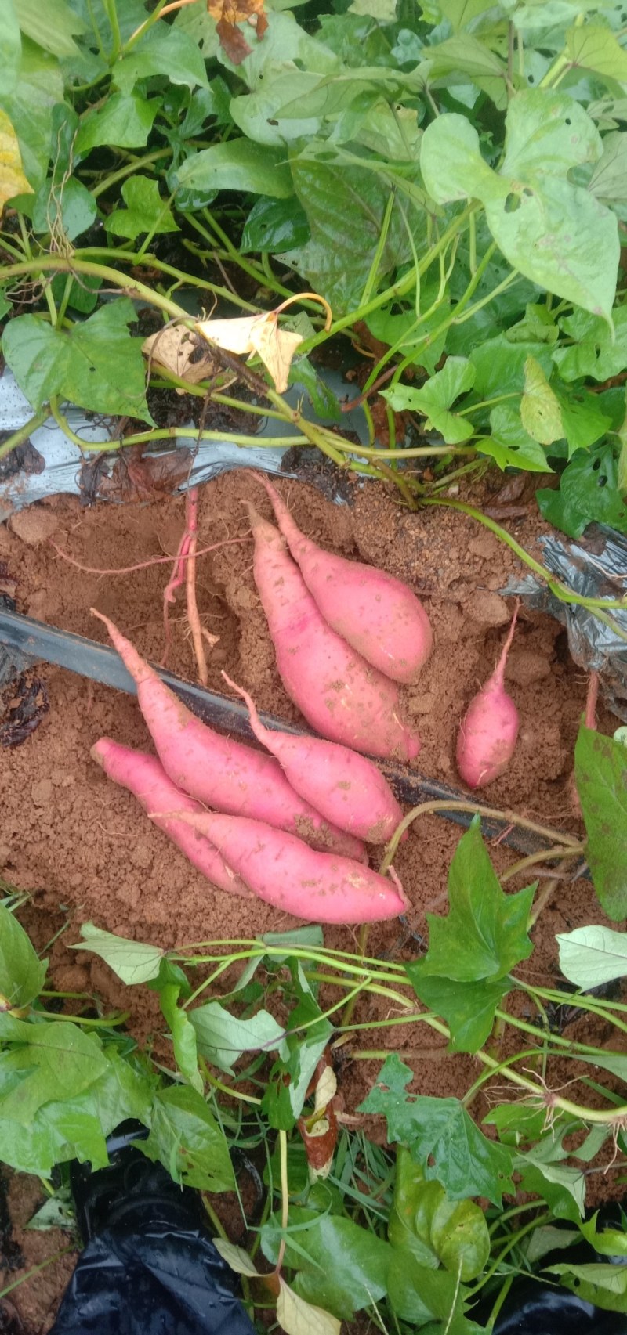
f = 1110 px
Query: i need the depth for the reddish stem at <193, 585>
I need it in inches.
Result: approx. 28.1 inches
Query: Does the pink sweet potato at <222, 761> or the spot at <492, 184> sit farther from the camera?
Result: the pink sweet potato at <222, 761>
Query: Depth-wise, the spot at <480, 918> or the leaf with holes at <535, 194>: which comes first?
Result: the leaf with holes at <535, 194>
